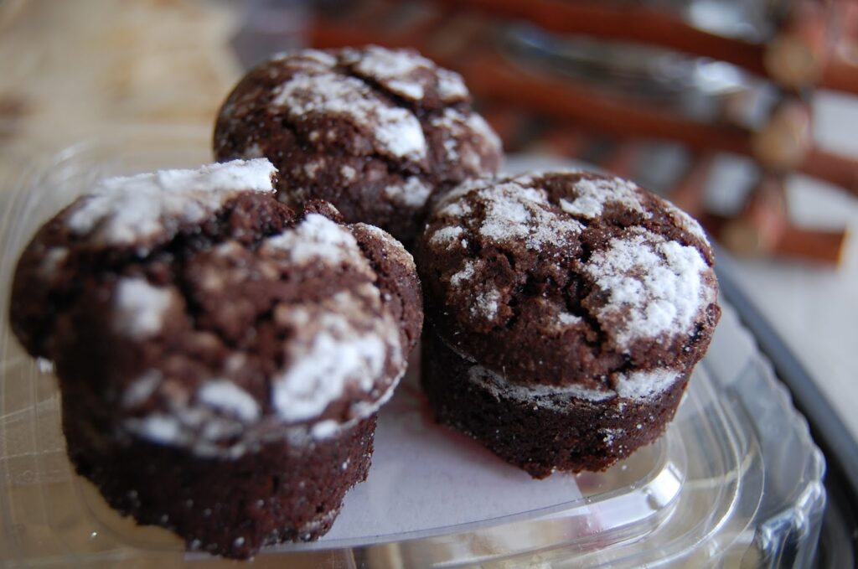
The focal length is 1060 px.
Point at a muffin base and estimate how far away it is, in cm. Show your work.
Pixel: (224, 486)
Edge pixels: (78, 473), (361, 481)
Span in pixels = √((361 - 78)² + (481 - 473)²) = 283 px
Real span ≈ 4.8 cm
Distance = focal length × real span / span in pixels = 1060 × 4.8 / 283 = 18.0 cm
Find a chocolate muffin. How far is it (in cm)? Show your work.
Pixel: (216, 349)
Edge pixels: (59, 214), (364, 475)
Span in pixels = √((364 - 59)² + (475 - 214)²) = 401 px
Real span ≈ 6.5 cm
Distance = focal length × real span / span in pixels = 1060 × 6.5 / 401 = 17.2 cm
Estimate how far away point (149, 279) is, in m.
0.167
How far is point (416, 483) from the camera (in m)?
0.206
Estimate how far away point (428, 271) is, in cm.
20.3
